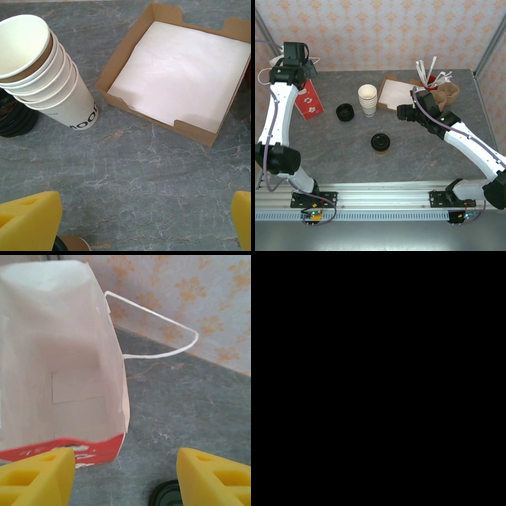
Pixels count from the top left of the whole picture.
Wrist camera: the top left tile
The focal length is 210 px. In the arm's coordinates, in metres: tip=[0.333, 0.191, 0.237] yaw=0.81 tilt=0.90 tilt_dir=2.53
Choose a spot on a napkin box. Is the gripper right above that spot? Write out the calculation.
Napkin box: at (180, 68)
Going straight down, the gripper lands at: (174, 212)
Error right in the picture: about 0.027 m
Error up in the picture: about 0.236 m
Picture right, in the arm's axes = (cos(yaw), sin(yaw)) = (cos(0.81), sin(0.81)) = (0.689, 0.724)
Picture up, in the arm's axes = (-sin(yaw), cos(yaw)) = (-0.724, 0.689)
Move = error right * picture right + error up * picture up = 0.027 * (0.689, 0.724) + 0.236 * (-0.724, 0.689) = (-0.152, 0.182) m
New position = tip + move = (0.333, 0.191) + (-0.152, 0.182) = (0.181, 0.373) m
Distance to move = sqrt((-0.152)^2 + 0.182^2) = 0.237 m
Lined up (within 0.02 m)? 0.237 >= 0.02, so no
